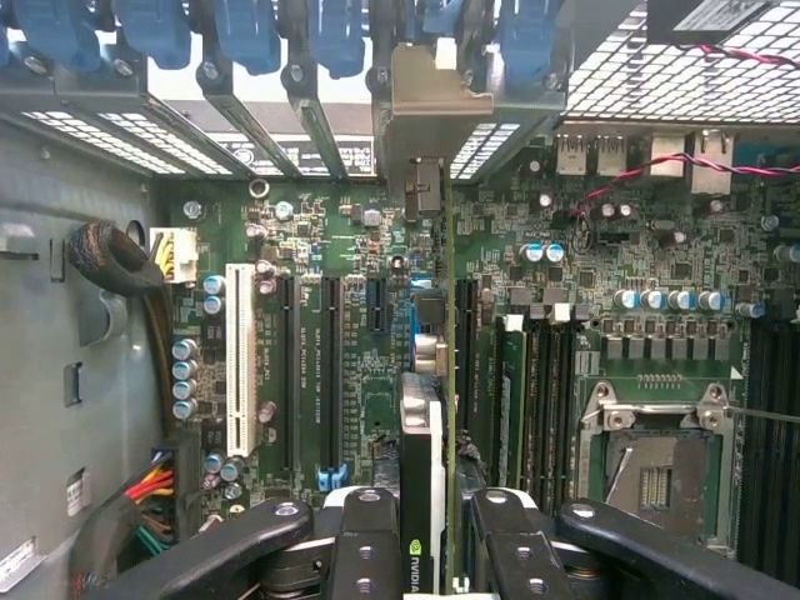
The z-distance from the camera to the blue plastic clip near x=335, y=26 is 103mm.
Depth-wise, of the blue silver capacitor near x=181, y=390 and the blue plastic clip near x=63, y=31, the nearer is the blue plastic clip.
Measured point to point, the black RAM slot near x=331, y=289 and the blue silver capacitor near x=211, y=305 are 54mm apart.
